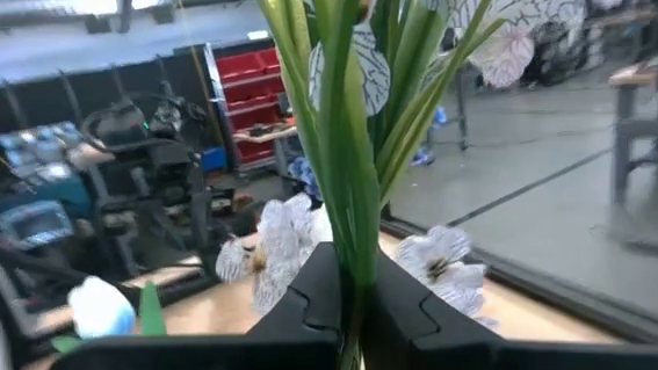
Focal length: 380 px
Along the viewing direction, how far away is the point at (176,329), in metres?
0.663 m
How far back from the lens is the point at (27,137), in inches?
92.9 in
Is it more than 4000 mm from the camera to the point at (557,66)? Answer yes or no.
yes
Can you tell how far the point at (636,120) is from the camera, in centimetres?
244.6 cm
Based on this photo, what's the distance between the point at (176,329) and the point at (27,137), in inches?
97.1 in
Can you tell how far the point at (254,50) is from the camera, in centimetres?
500.6 cm
